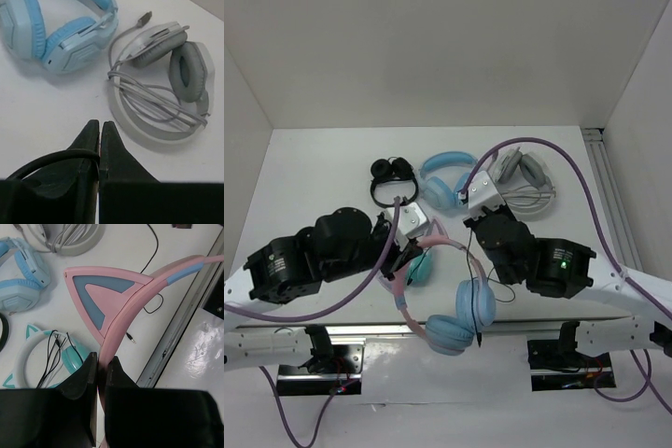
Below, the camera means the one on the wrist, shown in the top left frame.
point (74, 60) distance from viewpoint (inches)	18.3
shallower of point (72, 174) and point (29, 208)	point (29, 208)
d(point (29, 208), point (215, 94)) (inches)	25.7
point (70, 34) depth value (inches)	17.4
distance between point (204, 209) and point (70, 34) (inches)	17.1
